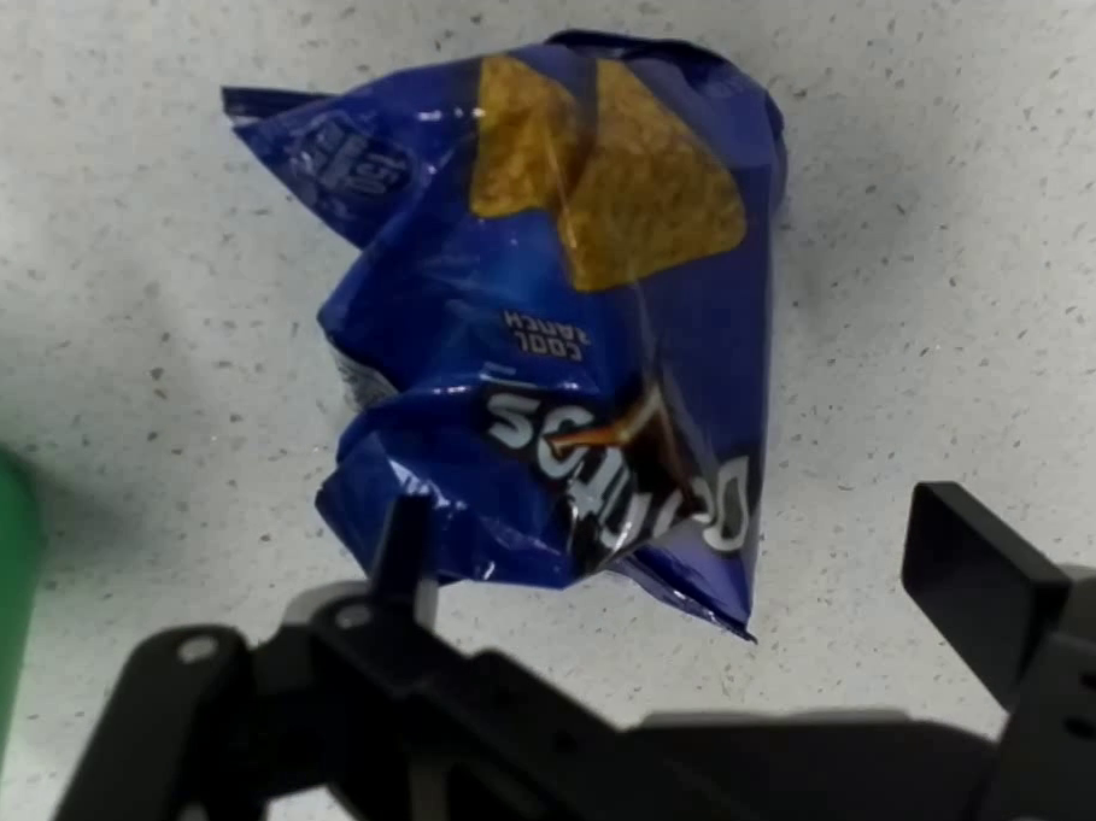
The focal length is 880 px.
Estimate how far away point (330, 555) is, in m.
0.229
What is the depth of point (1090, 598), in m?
0.119
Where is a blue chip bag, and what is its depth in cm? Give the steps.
Pixel: (544, 179)
Opposite edges: (470, 577), (510, 52)
Size in the image = √((510 - 470)² + (577 - 52)²) = 527 px
Actual size ≈ 9.0 cm
Distance from the camera = focal length × actual size / size in the image = 880 × 9.0 / 527 = 15.0 cm
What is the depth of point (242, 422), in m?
0.207
